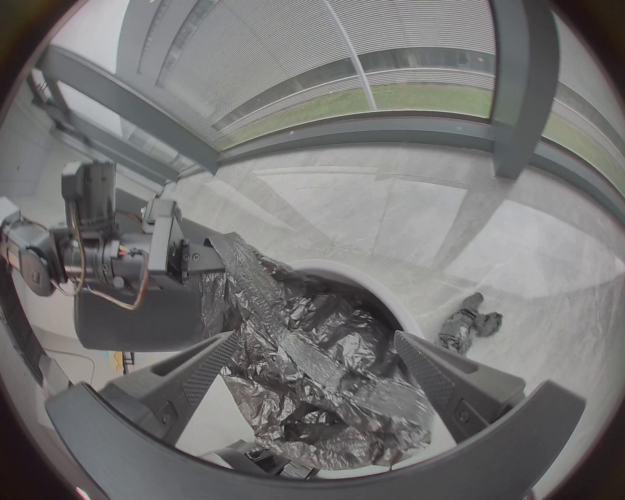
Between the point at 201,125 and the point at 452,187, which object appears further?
the point at 201,125

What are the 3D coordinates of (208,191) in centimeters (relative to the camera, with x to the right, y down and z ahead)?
(-71.5, -40.1, 101.7)

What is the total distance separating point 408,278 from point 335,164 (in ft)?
1.353

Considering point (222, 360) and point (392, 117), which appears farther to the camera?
point (392, 117)

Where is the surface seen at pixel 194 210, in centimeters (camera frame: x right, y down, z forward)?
(-86.0, -28.3, 105.9)

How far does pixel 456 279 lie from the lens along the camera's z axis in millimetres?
277

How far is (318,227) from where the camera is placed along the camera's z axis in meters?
0.481

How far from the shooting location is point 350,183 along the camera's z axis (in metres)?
0.472

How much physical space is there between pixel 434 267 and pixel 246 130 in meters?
0.949

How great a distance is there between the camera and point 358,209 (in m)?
0.435

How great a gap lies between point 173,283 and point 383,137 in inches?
23.79

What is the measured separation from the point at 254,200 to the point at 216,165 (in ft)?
2.293

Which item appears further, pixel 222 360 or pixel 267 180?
pixel 267 180

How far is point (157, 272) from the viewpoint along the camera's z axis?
102 millimetres

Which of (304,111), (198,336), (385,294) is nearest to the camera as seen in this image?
(385,294)

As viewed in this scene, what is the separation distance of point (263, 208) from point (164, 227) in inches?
21.40

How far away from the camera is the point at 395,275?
344mm

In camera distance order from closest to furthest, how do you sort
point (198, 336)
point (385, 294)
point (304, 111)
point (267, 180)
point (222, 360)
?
point (222, 360)
point (385, 294)
point (198, 336)
point (304, 111)
point (267, 180)

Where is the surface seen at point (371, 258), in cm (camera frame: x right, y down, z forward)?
(14.1, 2.1, 38.3)

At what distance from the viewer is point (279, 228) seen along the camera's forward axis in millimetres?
556

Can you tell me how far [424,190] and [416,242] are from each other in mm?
139

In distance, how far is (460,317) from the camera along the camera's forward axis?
21.2 cm

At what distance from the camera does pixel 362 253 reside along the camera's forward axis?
0.397 m
